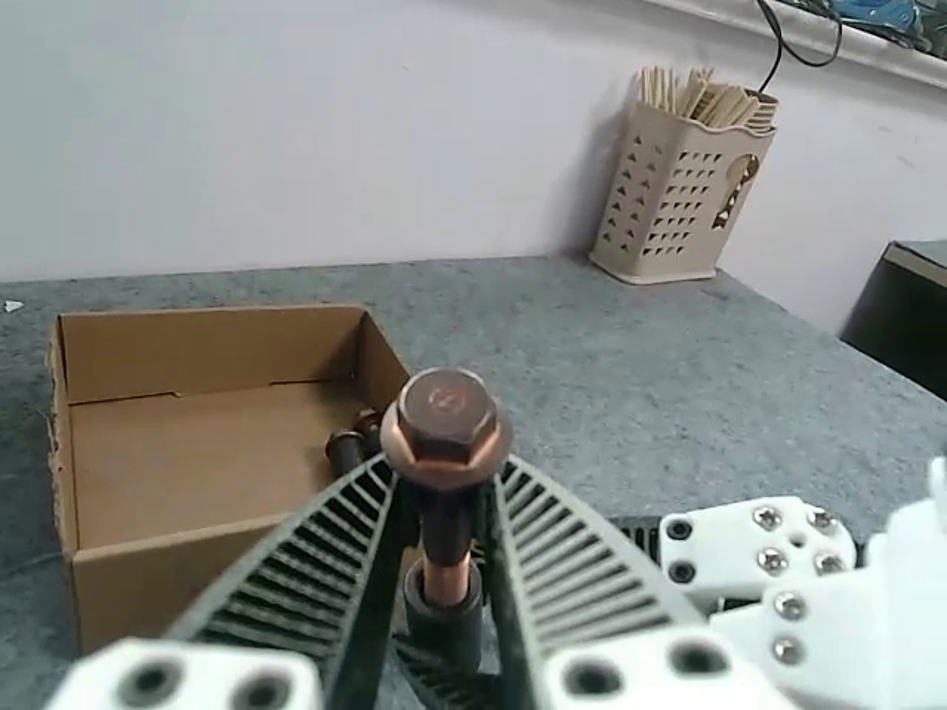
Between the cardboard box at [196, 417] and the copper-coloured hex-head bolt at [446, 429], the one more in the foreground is the copper-coloured hex-head bolt.
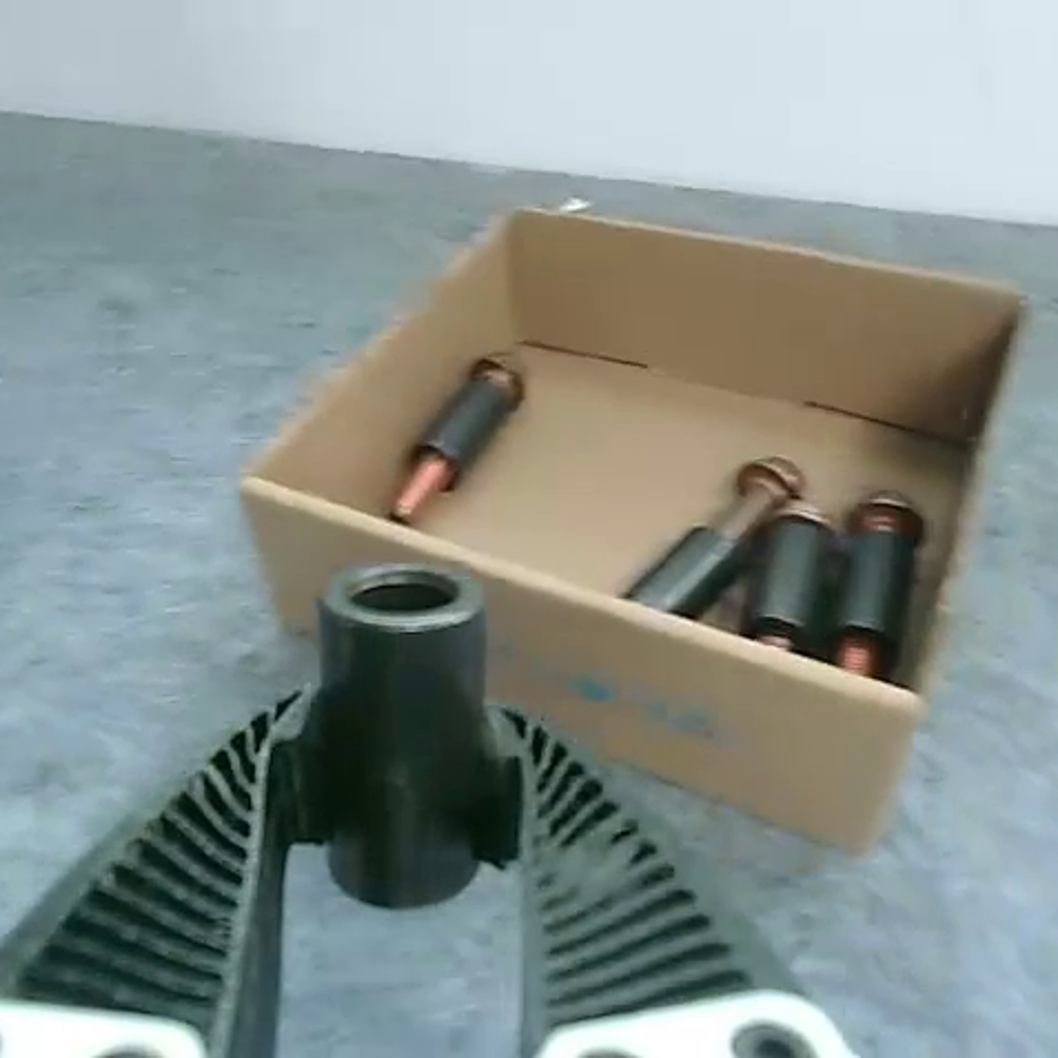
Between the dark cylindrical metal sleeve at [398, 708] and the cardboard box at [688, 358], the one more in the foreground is the dark cylindrical metal sleeve.
